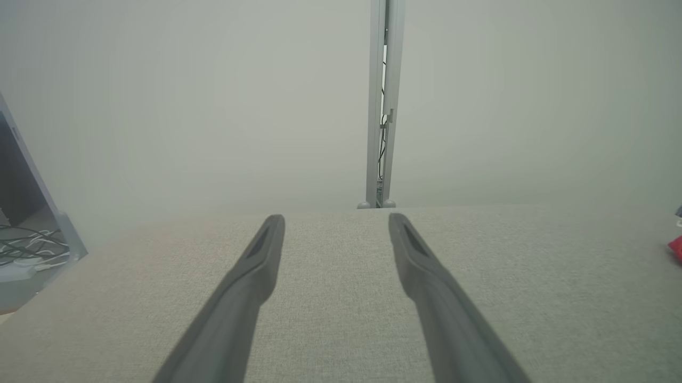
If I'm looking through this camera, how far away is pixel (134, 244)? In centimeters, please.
41.3 cm.
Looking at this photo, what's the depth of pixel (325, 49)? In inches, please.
24.2 in.
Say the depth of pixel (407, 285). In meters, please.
0.083 m.
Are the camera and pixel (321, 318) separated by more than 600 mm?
No.
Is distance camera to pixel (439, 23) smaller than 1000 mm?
Yes.
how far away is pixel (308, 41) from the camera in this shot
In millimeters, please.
607 mm.
